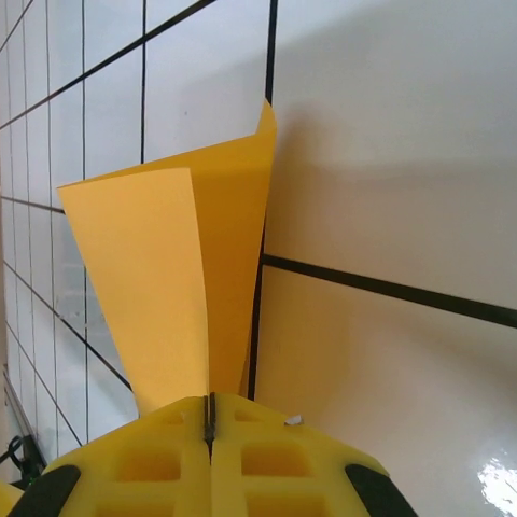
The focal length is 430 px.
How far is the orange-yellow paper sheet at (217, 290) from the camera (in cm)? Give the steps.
True size ≈ 6.3 cm
Edges: (167, 158), (244, 362)
Size in the image = √((244 - 167)² + (362 - 158)²) = 218 px
Distance = focal length · true size / size in the image = 430 · 6.3 / 218 = 12.4 cm
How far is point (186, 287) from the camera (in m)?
0.124
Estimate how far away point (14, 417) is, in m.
0.676
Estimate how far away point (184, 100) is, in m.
0.192
